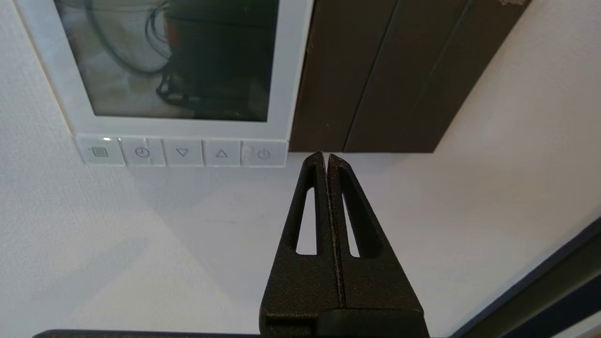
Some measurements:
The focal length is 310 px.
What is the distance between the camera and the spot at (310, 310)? 7.1 cm
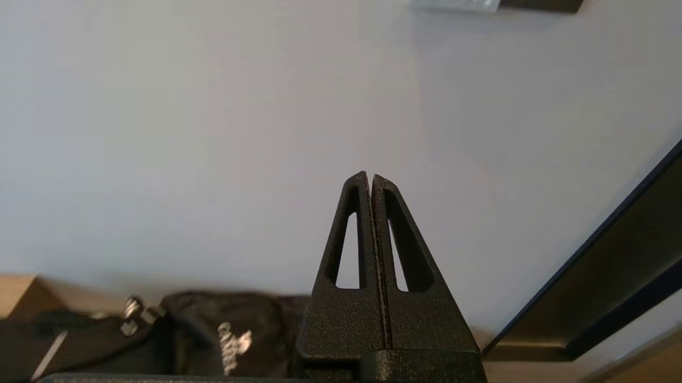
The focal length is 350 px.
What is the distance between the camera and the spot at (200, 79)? 37.9 cm
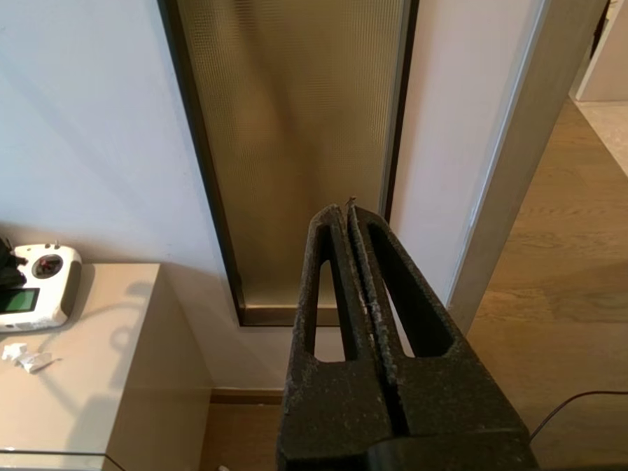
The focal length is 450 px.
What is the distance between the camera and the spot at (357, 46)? 54.1 cm
